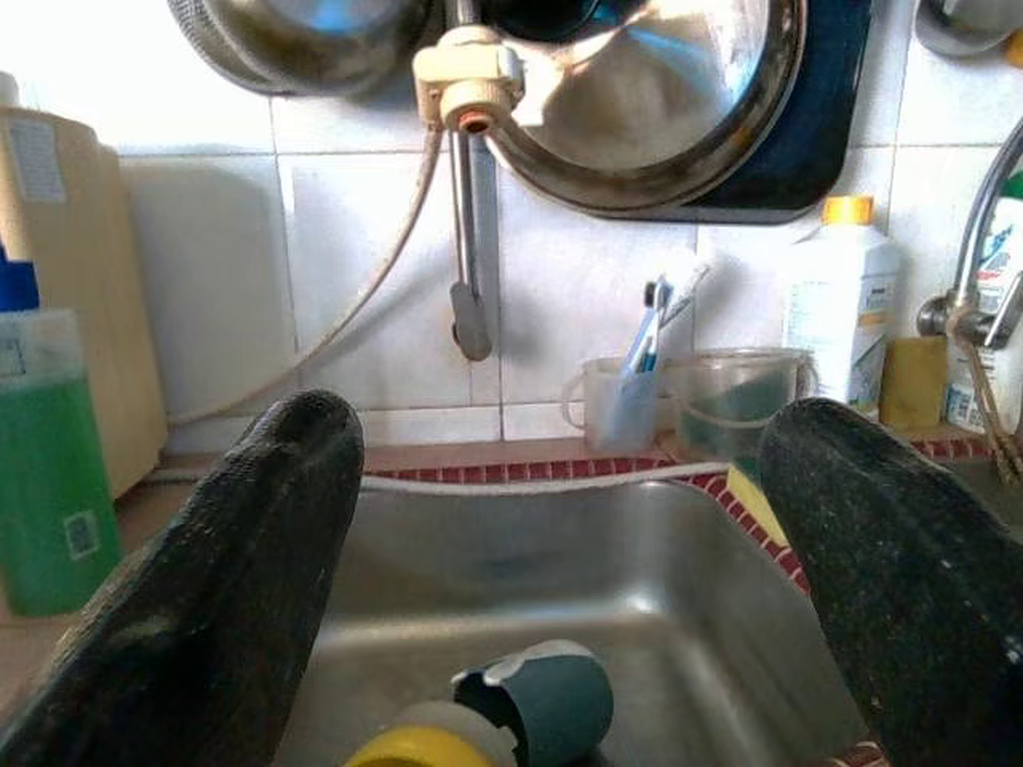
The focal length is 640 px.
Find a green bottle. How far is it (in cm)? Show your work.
Position in the image: (58, 528)
Edge pixels: (59, 310), (59, 612)
Span in pixels = 612 - 310 = 302 px
Physical span: about 16.9 cm
Distance = focal length * physical span / span in pixels = 640 * 16.9 / 302 = 35.8 cm
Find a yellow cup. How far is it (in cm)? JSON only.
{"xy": [403, 747], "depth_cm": 33.7}
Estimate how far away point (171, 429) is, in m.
0.580
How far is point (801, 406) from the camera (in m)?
0.094
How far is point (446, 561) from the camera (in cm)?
55.0
